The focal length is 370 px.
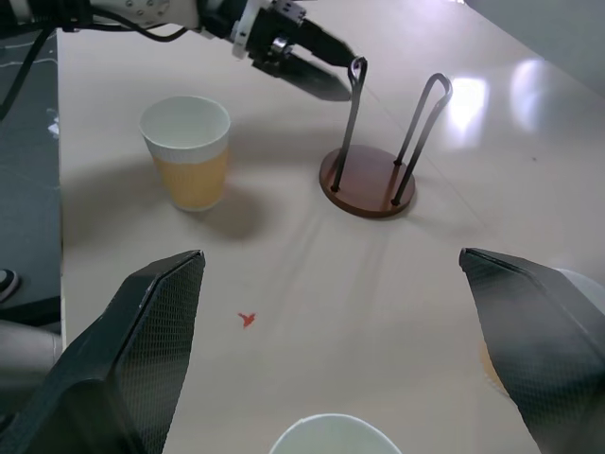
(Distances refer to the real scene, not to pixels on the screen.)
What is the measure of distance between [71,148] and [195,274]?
1.248 feet

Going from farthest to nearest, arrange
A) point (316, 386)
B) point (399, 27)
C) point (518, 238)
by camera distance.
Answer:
point (399, 27), point (518, 238), point (316, 386)

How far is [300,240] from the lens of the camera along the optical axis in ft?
1.145

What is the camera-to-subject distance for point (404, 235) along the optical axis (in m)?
0.366

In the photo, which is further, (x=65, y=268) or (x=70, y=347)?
(x=65, y=268)

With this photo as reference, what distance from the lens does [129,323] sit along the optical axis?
6.5cm

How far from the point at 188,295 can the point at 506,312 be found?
0.072 meters

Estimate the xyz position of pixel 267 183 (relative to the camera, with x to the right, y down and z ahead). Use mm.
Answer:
(-32, -45, 388)

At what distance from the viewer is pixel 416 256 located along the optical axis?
35.1 cm

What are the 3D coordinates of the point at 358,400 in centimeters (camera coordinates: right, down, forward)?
(4.3, 12.5, 26.6)

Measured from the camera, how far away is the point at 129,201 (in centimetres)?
35.8

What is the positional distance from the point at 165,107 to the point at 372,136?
24.6 centimetres

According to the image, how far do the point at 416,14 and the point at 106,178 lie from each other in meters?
0.640

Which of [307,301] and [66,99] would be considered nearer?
[307,301]

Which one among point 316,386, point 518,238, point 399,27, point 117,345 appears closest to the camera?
point 117,345

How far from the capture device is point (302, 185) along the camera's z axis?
391 millimetres

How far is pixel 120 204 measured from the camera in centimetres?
35.4

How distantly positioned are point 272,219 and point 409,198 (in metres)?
0.146

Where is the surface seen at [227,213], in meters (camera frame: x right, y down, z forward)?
(-0.068, -0.013, 0.359)

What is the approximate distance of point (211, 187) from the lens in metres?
0.333

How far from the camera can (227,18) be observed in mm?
315

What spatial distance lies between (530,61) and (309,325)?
635 mm

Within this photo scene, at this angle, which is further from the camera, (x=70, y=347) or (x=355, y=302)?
(x=355, y=302)
